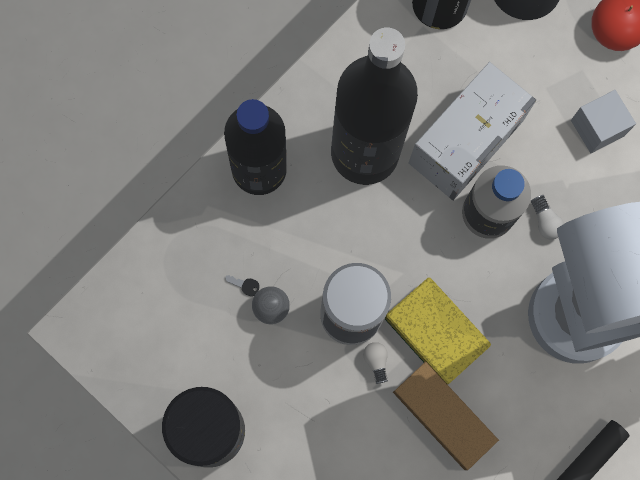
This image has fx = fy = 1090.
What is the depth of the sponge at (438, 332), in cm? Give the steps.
Real size: about 9.5 cm
Opposite edges: (406, 297), (468, 365)
Size in the image = sqrt((468 - 406)^2 + (365 - 297)^2) = 92 px
Depth = focal length * real size / size in the image = 1090 * 9.5 / 92 = 112.6 cm
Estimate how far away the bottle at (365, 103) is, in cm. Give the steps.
Real size: about 7.3 cm
Opposite edges: (336, 98), (412, 113)
Size in the image = sqrt((412 - 336)^2 + (113 - 98)^2) = 77 px
Depth = focal length * real size / size in the image = 1090 * 7.3 / 77 = 103.3 cm
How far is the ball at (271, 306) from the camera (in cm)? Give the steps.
Real size: about 3.8 cm
Opposite edges: (271, 286), (271, 323)
Size in the image = 323 - 286 = 37 px
Depth = focal length * real size / size in the image = 1090 * 3.8 / 37 = 111.9 cm
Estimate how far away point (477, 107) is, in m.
1.139
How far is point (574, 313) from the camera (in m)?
1.040
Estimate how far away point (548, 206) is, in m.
1.172
